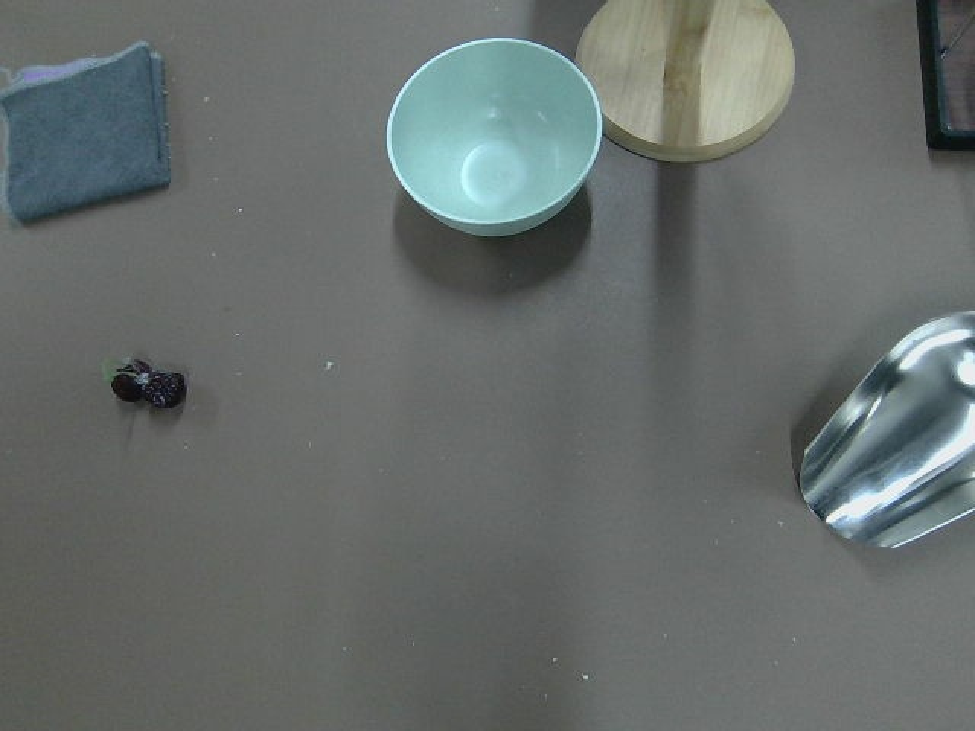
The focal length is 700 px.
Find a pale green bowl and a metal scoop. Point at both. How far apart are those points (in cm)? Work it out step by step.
Pale green bowl: pixel (495, 122), depth: about 48.5 cm
Metal scoop: pixel (888, 468), depth: about 39.1 cm
Offset across the image: about 31.3 cm
Depth offset = 48.5 - 39.1 = 9.4 cm
Straight-line distance = sqrt(offset across the image^2 + depth offset^2) = sqrt(31.3^2 + 9.4^2) = 32.7 cm
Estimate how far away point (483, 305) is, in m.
0.467
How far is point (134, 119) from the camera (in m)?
0.525
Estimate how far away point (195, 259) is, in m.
0.498
